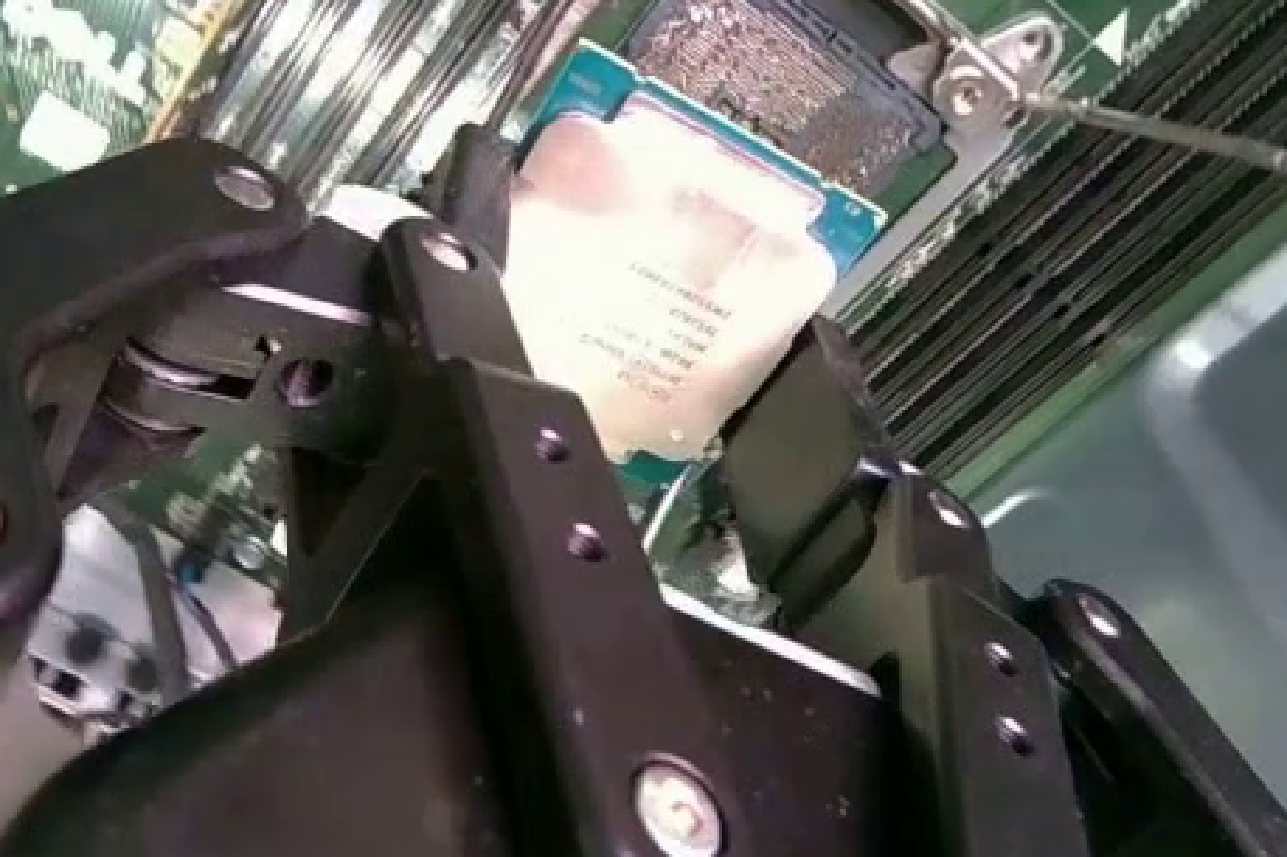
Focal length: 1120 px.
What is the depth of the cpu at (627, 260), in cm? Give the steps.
True size ≈ 4.2 cm
Edge pixels: (511, 191), (781, 353)
Size in pixels = √((781 − 511)² + (353 − 191)²) = 315 px
Depth = focal length × true size / size in pixels = 1120 × 4.2 / 315 = 14.9 cm
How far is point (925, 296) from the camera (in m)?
0.206
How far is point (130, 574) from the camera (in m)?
0.276
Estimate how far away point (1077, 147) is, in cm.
18.9
